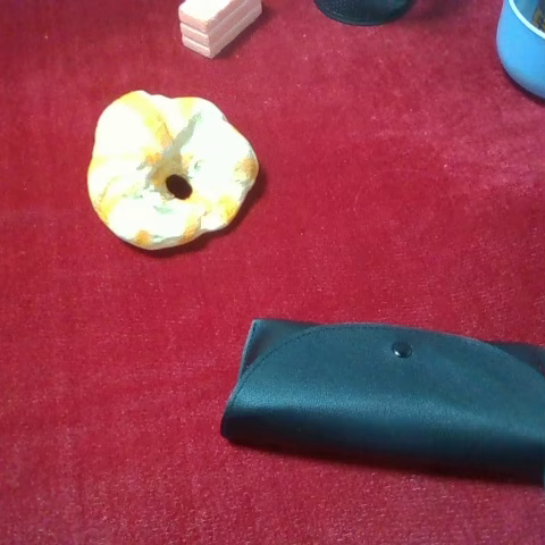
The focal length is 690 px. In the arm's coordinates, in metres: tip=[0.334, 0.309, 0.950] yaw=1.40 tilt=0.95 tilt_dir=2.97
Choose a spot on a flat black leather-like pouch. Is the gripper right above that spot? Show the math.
Flat black leather-like pouch: pixel (391, 392)
Where the gripper would land: below the image
Gap right in the image ≈ 0.068 m
Gap up in the image ≈ 0.086 m
Image right, in the arm's axes = (cos(yaw), sin(yaw)) = (cos(1.40), sin(1.40)) = (0.170, 0.985)
Image up, in the arm's axes = (-sin(yaw), cos(yaw)) = (-0.985, 0.170)
Move = gap right × image right + gap up × image up = 0.068 × (0.170, 0.985) + 0.086 × (-0.985, 0.170) = (-0.073, 0.082) m
New position = tip + move = (0.334, 0.309) + (-0.073, 0.082) = (0.261, 0.391) m
Distance to move = √((-0.073)² + 0.082²) = 0.110 m
Lined up (within 0.02 m)? 0.110 ≥ 0.02, so no
